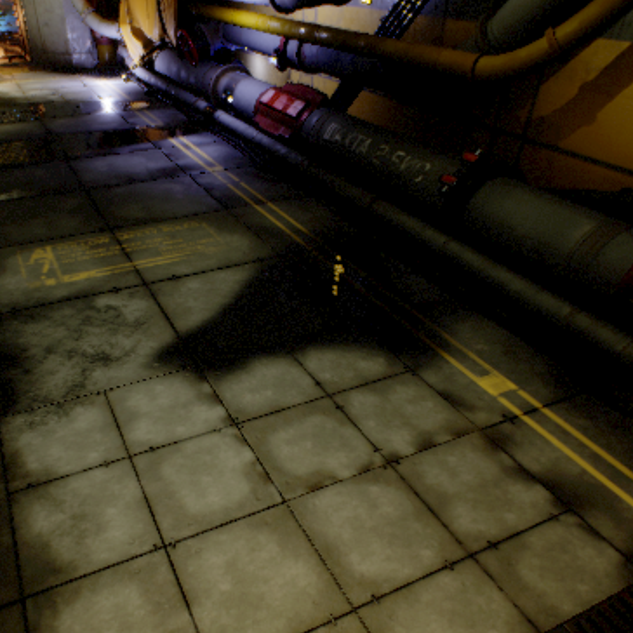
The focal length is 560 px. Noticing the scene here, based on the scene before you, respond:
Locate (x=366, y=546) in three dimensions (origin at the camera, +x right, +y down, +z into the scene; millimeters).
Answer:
(264, 1283, 3023)

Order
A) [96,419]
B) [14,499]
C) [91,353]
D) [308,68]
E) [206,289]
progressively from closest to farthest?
[14,499], [96,419], [91,353], [206,289], [308,68]

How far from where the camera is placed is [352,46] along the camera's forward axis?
24.5 ft

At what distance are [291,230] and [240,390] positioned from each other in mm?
3038

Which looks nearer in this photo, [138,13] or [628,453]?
[628,453]

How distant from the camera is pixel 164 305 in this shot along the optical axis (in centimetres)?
508

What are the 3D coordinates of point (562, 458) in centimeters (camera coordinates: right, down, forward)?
(157, 94, 376)

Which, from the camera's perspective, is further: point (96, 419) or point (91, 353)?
point (91, 353)

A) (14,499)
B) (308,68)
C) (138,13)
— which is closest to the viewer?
(14,499)

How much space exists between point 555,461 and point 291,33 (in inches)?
289

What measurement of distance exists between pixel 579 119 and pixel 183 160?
5.42 m

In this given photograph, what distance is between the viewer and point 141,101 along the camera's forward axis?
12330 millimetres

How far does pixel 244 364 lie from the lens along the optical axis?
14.4 ft

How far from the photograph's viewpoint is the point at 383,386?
14.0ft

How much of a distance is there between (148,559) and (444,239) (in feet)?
14.1

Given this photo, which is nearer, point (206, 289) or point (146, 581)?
point (146, 581)

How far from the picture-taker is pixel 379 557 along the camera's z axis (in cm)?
298

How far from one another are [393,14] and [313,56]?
1.30 meters

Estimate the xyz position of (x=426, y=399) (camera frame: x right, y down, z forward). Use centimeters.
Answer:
(79, 63, 418)

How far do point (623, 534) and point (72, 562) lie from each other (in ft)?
10.1

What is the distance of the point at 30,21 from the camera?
594 inches

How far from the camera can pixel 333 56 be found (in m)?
8.49

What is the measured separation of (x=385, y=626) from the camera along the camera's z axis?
8.66 ft
